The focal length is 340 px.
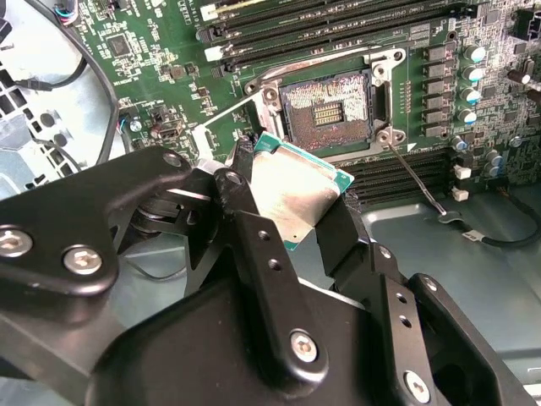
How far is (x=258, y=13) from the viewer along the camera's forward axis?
192 mm

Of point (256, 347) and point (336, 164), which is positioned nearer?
point (256, 347)

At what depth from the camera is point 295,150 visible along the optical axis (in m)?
0.14

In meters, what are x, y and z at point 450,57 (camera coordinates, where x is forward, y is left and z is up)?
(0.206, -0.112, 0.090)

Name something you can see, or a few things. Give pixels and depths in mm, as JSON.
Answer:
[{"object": "thin lever", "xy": [421, 186], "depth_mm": 257}, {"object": "green board", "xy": [161, 75], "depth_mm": 218}, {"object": "cpu", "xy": [298, 193], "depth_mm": 148}]

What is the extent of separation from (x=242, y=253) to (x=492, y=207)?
0.796ft

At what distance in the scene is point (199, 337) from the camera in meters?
0.06

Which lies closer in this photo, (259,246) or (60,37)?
(259,246)

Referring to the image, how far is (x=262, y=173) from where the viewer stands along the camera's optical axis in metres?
0.14

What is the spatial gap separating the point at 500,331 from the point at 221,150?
0.21 metres

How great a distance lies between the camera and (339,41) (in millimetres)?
201

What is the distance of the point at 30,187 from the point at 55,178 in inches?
0.48

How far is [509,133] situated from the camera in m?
0.23

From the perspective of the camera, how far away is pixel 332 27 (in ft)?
0.64

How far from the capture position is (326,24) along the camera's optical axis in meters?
0.20

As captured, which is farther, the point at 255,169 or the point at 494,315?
the point at 494,315

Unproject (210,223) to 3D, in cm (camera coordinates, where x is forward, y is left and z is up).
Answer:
(11.2, 2.0, -0.7)

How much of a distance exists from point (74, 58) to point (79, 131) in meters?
0.05
